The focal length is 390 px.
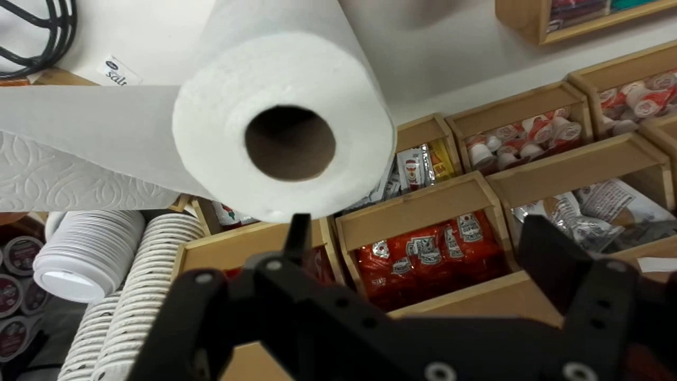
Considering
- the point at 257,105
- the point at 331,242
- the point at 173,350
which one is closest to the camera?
the point at 173,350

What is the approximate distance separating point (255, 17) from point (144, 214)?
0.449 m

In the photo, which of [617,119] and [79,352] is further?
[617,119]

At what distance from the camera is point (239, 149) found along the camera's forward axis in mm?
181

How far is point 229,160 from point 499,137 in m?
0.417

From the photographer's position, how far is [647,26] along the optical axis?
47.8 centimetres

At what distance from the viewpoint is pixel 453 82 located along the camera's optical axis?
48.9 cm

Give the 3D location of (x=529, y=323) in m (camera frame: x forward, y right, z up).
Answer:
(0.095, 0.046, -0.032)

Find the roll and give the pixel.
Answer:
(217, 122)

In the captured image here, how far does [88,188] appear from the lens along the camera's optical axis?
35.1cm

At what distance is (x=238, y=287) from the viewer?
0.113 metres

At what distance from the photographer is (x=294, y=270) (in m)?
0.115

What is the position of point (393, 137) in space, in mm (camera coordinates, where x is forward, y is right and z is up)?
(189, 25, 27)

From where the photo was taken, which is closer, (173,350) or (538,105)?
(173,350)

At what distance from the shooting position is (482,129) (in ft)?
1.605

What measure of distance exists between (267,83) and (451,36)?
1.160ft

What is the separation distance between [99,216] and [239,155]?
38.1 centimetres

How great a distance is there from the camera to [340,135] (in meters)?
0.184
